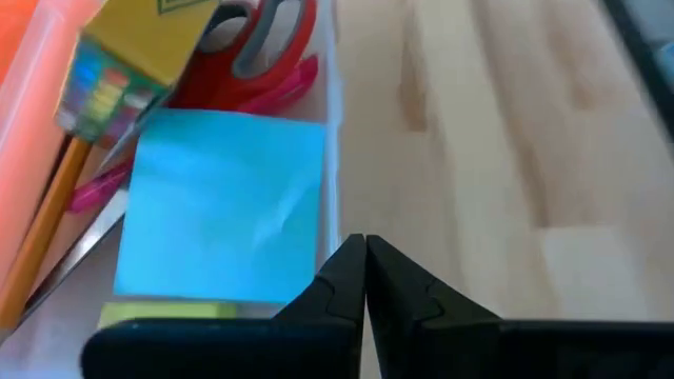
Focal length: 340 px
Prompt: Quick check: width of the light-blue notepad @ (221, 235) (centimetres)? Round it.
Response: 7

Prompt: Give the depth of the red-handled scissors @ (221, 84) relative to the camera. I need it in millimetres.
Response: 162

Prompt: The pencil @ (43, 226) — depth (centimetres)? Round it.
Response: 13

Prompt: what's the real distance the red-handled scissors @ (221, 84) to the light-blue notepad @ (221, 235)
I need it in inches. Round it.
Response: 3

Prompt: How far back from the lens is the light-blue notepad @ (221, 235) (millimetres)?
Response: 133

